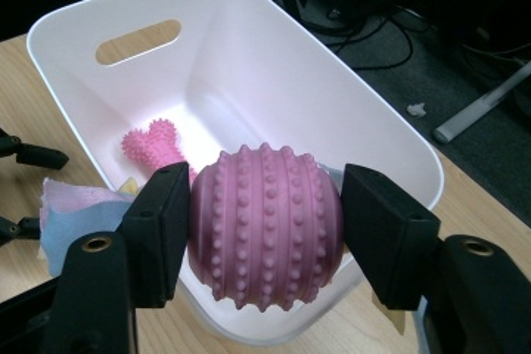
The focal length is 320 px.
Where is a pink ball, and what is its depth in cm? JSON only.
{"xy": [266, 224], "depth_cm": 8.9}
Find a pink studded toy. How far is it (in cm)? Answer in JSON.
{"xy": [152, 145], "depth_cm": 31.3}
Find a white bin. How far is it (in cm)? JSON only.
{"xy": [384, 126], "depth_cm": 23.0}
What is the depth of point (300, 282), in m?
0.09
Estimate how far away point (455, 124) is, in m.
1.32
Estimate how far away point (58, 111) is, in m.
0.35
